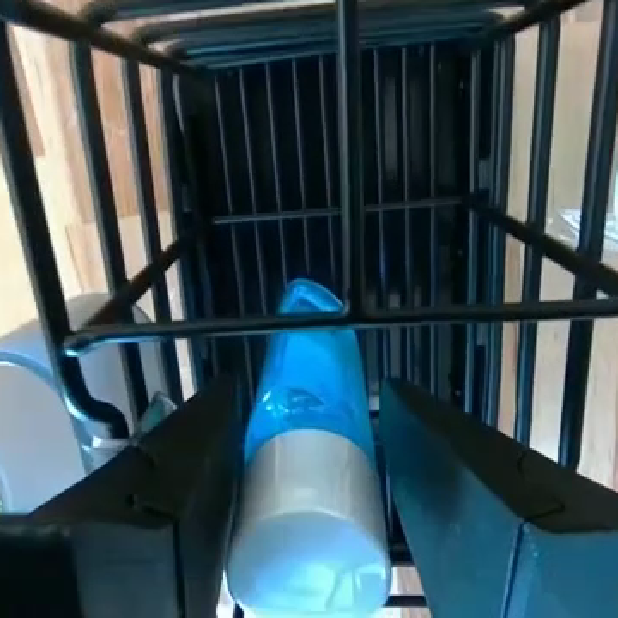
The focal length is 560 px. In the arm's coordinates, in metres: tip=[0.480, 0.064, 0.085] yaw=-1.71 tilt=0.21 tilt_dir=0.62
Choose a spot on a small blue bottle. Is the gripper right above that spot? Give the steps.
Small blue bottle: at (297, 448)
Spot straight below the gripper: (310, 410)
Offset right in the picture ≈ 0.000 m
Offset up in the picture ≈ 0.006 m (measured parallel to the ground, though from here the point appears below the landing spot)
Picture right, in the arm's axes = (cos(yaw), sin(yaw)) = (cos(-1.71), sin(-1.71)) = (-0.139, -0.990)
Picture up, in the arm's axes = (-sin(yaw), cos(yaw)) = (0.990, -0.139)
Move = offset right × picture right + offset up × picture up = 0.000 × (-0.139, -0.990) + 0.006 × (0.990, -0.139) = (0.006, -0.001) m
New position = tip + move = (0.480, 0.064) + (0.006, -0.001) = (0.486, 0.063) m
Length of the move = √(0.006² + (-0.001)²) = 0.006 m
Lined up (within 0.02 m)? 0.006 < 0.02, so yes
